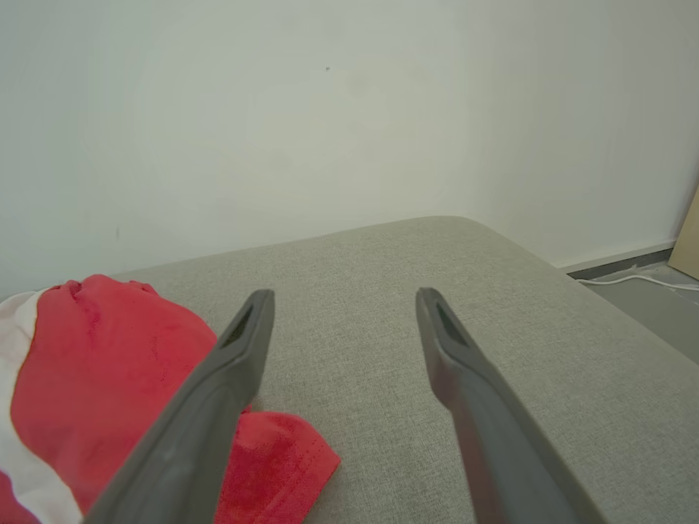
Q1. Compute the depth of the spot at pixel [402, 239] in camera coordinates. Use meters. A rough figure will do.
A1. 0.45

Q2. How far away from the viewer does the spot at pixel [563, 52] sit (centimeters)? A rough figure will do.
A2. 62

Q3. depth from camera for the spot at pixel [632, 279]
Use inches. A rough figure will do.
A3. 37

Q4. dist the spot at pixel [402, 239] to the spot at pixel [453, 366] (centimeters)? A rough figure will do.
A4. 37

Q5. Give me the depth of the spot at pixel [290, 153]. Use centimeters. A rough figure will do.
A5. 58

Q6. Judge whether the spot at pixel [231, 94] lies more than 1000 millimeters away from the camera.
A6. No

